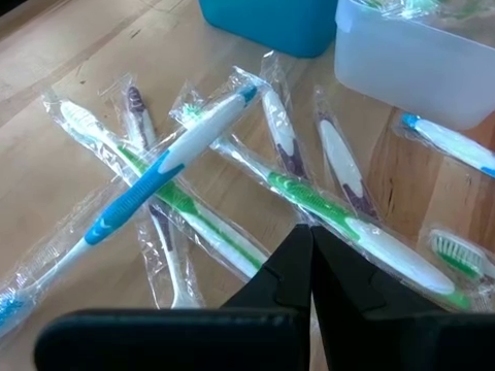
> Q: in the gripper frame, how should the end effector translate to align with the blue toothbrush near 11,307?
left: 12.8 centimetres / down: 4.4 centimetres
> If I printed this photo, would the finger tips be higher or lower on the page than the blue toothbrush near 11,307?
higher
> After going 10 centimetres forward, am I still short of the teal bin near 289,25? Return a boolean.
true
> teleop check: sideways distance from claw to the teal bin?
left: 0.3 centimetres
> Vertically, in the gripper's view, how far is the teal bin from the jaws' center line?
up: 8.4 centimetres
